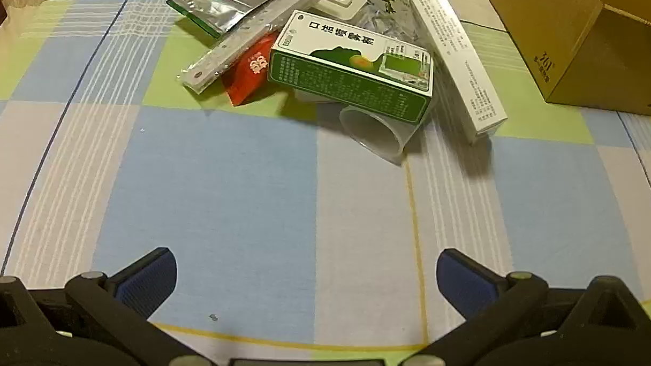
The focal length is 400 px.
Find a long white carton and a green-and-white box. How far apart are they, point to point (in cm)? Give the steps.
Long white carton: pixel (480, 111), depth ≈ 25.3 cm
Green-and-white box: pixel (319, 55), depth ≈ 26.3 cm
Offset across the image ≈ 11.5 cm
Depth offset = 26.3 - 25.3 = 1.0 cm
Total distance = √(offset across the image² + depth offset²) = √(11.5² + 1.0²) = 11.5 cm
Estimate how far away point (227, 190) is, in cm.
27.2
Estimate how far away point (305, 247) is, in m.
0.254
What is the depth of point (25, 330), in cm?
5.8
